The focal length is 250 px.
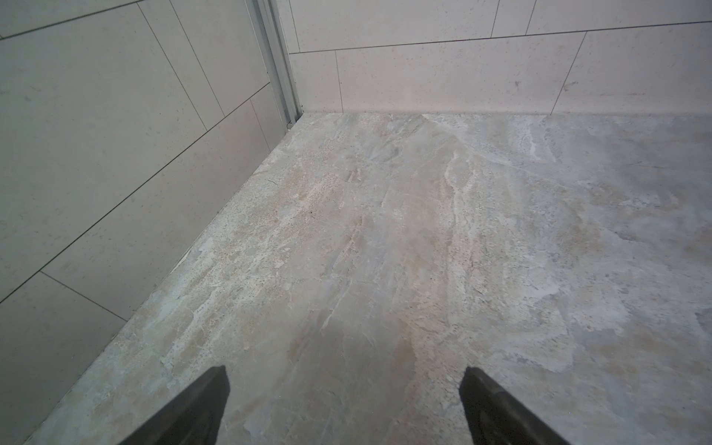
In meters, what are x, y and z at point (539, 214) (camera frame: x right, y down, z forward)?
(0.170, -0.018, 0.217)

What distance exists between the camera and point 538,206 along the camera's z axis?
0.22m

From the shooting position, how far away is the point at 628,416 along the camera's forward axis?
0.418 ft

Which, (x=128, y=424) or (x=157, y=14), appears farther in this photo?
(x=157, y=14)

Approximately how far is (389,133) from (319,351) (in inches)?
11.18

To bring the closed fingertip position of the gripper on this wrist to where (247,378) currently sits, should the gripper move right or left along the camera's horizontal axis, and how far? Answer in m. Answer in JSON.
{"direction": "left", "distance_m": 0.064}

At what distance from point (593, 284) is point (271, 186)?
30.9cm

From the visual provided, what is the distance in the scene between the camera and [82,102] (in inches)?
7.97

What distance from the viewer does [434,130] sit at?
33.6cm

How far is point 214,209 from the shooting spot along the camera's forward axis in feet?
1.04

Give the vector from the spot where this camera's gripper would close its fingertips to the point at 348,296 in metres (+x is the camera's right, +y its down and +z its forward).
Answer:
(0.004, -0.006, 0.100)

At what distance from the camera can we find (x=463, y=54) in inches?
12.89

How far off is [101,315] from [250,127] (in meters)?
0.28

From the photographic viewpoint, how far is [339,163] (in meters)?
0.31

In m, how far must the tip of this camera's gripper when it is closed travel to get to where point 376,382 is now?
0.07

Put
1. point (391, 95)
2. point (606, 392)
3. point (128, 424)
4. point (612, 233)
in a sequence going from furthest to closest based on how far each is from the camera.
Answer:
point (391, 95)
point (612, 233)
point (128, 424)
point (606, 392)

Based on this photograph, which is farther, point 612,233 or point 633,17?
point 633,17

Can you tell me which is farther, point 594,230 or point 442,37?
point 442,37

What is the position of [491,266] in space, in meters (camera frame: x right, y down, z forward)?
(0.114, 0.022, 0.192)

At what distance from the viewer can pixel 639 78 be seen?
288 millimetres

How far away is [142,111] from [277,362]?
10.14 inches

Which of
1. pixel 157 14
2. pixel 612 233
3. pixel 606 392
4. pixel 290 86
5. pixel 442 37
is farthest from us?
pixel 290 86

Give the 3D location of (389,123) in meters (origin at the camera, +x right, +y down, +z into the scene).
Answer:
(0.067, -0.156, 0.368)

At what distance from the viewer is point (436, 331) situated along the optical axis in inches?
6.59

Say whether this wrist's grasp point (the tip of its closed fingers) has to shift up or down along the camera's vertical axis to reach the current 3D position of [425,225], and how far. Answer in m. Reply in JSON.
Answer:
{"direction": "up", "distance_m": 0.060}

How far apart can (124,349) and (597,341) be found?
1.087ft

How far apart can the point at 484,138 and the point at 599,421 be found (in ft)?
0.88
